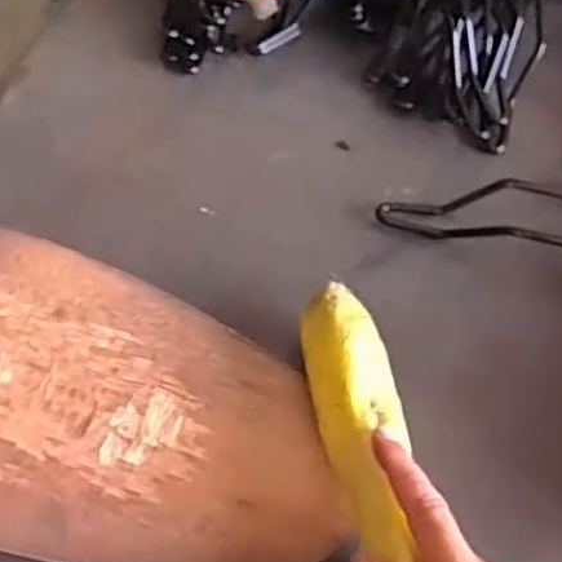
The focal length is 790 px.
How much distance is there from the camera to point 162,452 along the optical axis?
512 mm

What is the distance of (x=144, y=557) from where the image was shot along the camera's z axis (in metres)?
0.482

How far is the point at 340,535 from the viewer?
0.494 m

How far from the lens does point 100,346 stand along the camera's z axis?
21.52 inches

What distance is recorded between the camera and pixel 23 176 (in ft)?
2.086

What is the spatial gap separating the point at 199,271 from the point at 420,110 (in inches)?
9.31

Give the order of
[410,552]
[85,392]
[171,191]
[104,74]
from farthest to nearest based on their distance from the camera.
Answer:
[104,74] → [171,191] → [85,392] → [410,552]

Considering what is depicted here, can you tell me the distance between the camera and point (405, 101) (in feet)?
2.215

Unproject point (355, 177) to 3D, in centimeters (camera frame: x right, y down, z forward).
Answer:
(5.8, -8.4, 64.0)

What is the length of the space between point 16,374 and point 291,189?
0.253 m

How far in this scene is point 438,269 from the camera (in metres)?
0.596

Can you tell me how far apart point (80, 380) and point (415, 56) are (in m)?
0.401

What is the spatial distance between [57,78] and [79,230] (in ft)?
0.568

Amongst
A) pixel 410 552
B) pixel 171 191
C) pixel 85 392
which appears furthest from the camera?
pixel 171 191

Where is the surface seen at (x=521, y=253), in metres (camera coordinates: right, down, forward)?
(0.168, -0.022, 0.591)

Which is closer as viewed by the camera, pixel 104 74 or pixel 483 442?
pixel 483 442

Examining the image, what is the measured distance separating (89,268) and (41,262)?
1.46 inches

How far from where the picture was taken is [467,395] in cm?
55.6

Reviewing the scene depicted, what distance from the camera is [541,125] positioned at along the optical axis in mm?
668

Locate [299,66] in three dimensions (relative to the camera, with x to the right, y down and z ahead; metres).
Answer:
(0.016, -0.192, 0.699)

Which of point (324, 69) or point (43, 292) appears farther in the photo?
point (324, 69)

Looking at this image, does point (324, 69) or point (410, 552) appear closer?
point (410, 552)

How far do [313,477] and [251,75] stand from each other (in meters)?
0.356
